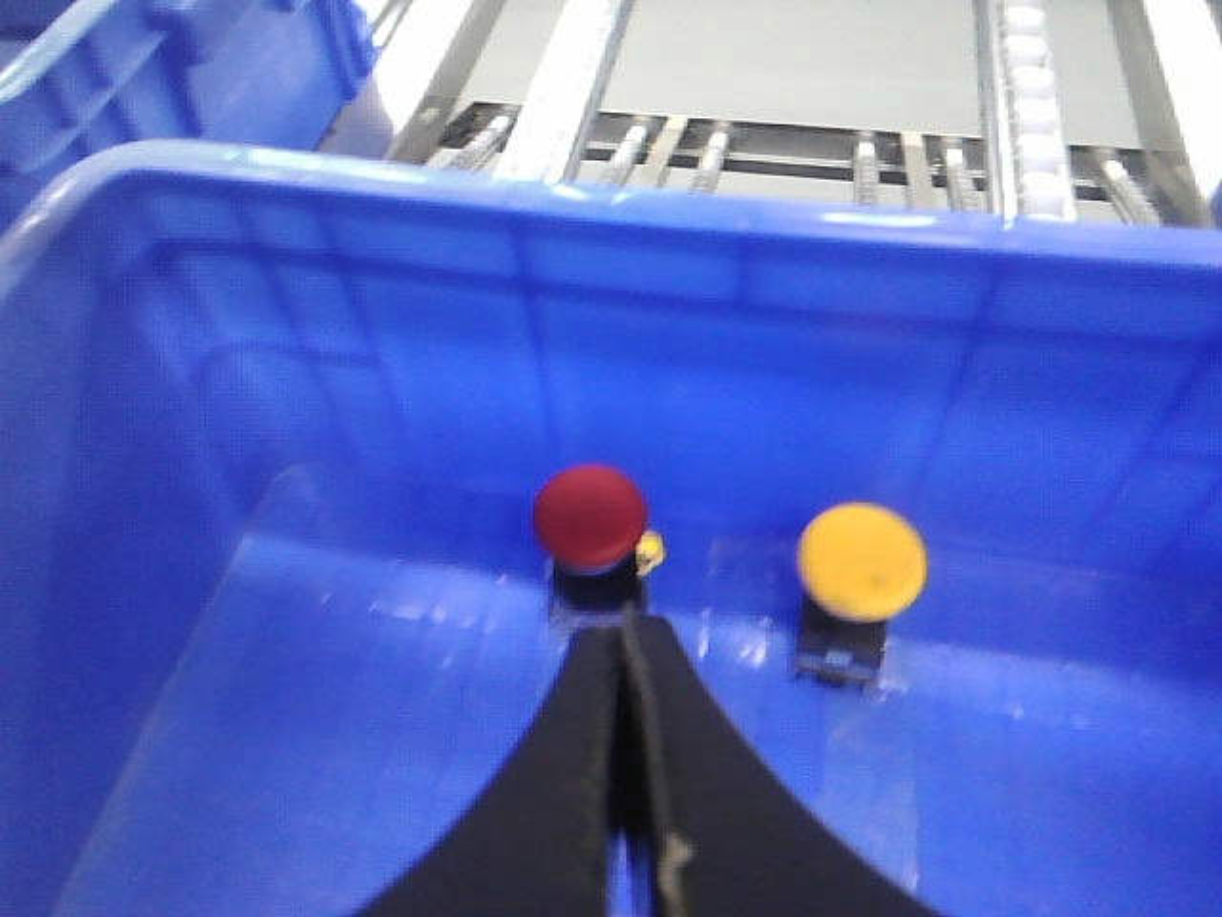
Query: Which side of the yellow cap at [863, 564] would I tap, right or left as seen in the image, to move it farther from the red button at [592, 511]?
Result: left
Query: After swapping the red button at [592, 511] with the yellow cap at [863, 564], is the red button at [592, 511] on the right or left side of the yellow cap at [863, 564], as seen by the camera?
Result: right
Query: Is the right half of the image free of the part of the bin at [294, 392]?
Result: yes
